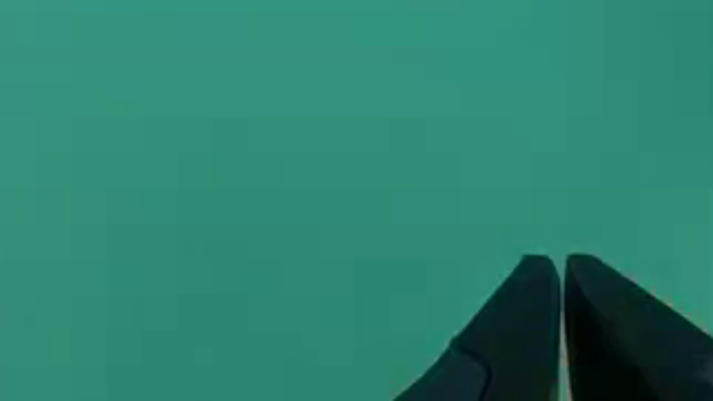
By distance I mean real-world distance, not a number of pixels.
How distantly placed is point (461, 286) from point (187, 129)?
0.261ft

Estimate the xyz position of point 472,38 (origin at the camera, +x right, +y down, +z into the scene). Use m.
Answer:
(0.034, -0.048, 0.207)

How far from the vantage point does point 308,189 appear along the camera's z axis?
189 millimetres

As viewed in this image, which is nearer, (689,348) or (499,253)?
(689,348)

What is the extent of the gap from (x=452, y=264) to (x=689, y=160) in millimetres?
84

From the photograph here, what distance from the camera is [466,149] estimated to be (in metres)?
0.198

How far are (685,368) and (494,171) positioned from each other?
0.136m

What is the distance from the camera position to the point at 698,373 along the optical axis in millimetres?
63

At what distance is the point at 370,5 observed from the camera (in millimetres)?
205

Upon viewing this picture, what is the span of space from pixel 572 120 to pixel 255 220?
94mm

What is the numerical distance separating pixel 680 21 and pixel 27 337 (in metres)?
0.203

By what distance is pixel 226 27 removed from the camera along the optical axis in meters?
0.197

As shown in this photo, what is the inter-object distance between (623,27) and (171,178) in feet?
0.462

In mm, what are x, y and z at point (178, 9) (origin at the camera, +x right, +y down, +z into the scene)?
(-45, -50, 197)

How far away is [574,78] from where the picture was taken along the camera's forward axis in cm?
20.9

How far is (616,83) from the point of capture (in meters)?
0.210

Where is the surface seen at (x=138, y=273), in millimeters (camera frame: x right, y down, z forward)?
(-49, 17, 179)

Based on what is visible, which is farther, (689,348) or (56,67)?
(56,67)

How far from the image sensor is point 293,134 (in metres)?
0.192

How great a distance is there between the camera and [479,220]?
193 mm
